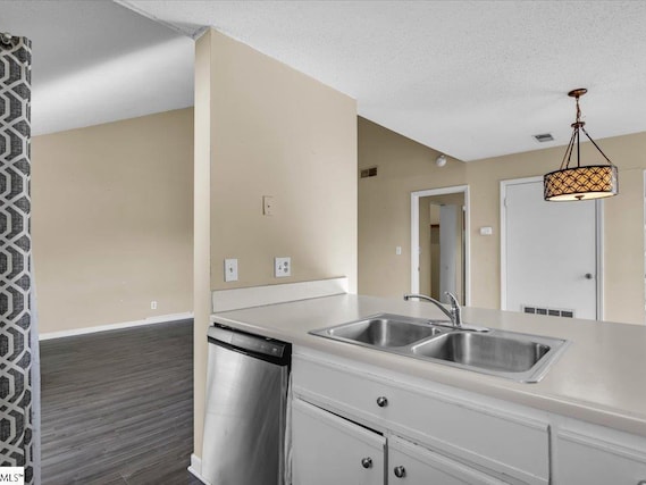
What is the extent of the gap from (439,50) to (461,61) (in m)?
0.21

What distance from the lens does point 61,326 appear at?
4794 mm

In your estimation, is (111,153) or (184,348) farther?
(111,153)

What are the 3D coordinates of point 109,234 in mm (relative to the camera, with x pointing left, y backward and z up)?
(3119, -5238, 117)

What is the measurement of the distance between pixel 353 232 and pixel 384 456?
167 cm

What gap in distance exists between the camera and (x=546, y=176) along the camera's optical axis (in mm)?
2174

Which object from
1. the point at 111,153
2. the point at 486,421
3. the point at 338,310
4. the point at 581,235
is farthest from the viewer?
the point at 111,153

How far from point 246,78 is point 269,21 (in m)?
0.33

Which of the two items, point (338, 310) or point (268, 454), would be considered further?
point (338, 310)

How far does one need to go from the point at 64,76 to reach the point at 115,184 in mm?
2987

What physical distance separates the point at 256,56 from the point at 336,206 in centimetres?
105

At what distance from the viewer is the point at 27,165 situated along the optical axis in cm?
146

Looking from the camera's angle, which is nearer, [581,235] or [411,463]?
[411,463]

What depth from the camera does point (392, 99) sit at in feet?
8.76

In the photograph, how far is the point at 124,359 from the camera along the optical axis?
12.6 feet

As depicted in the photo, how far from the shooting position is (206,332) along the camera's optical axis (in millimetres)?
1822

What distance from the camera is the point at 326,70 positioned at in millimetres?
2232

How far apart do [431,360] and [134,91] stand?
11.6 feet

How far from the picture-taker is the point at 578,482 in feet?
2.63

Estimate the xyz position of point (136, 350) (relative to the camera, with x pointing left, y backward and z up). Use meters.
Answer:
(2.17, -4.17, -1.26)

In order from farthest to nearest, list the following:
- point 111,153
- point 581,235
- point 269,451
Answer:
point 111,153 > point 581,235 > point 269,451

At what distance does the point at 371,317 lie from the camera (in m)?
1.71

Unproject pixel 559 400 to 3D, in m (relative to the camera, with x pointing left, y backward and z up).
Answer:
(-0.55, -0.81, -0.37)
